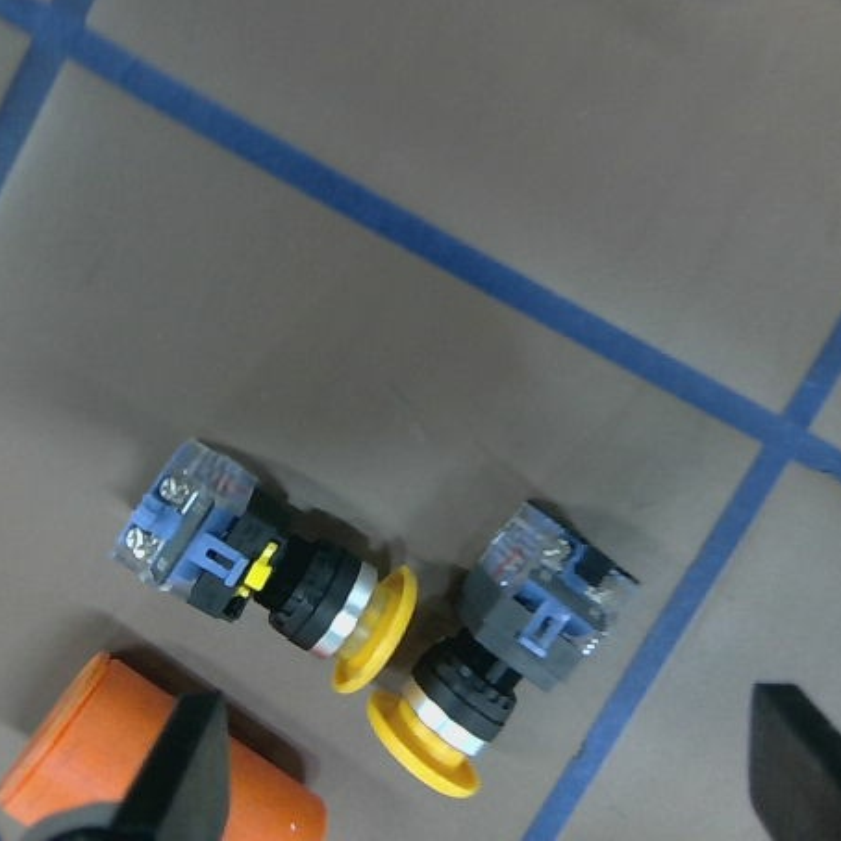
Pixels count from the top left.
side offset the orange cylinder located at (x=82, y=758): Left by 97 mm.
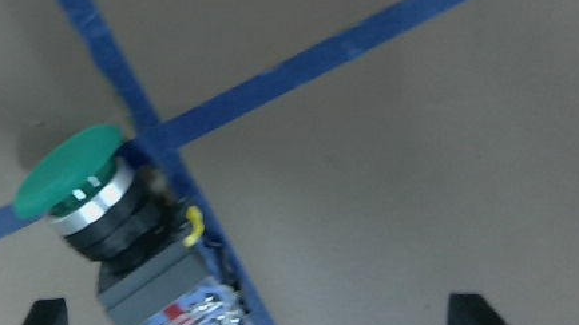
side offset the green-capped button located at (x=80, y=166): Left by 47 mm.
